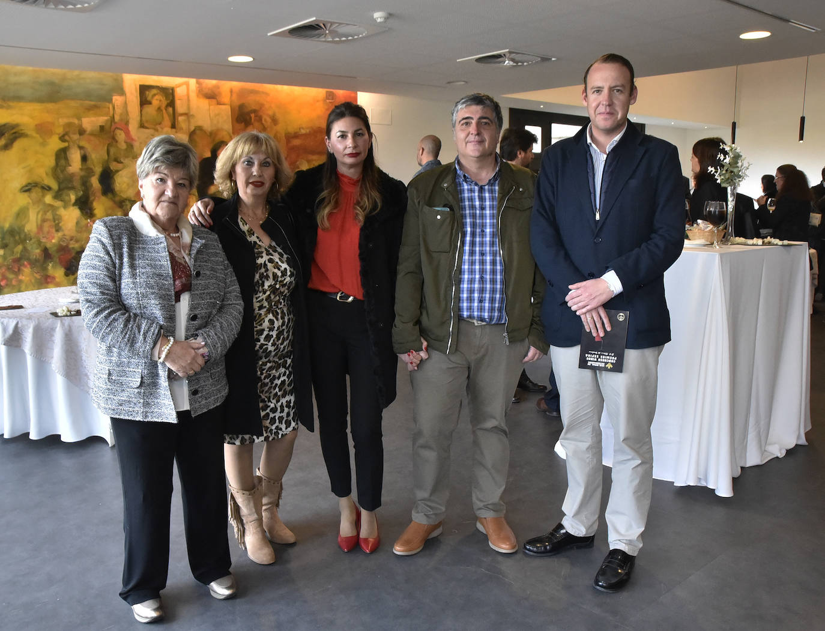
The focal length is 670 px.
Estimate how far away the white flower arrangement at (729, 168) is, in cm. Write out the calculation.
Opposite edges: (739, 147), (721, 186)
True size ≈ 24.8 cm
Size in pixels = √((739 − 721)² + (186 − 147)²) = 43 px
Depth = focal length × true size / size in pixels = 670 × 24.8 / 43 = 386.4 cm
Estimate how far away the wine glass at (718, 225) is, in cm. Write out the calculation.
Opposite edges: (715, 201), (716, 247)
True size ≈ 25.8 cm
Size in pixels = √((716 − 715)² + (247 − 201)²) = 46 px
Depth = focal length × true size / size in pixels = 670 × 25.8 / 46 = 375.8 cm
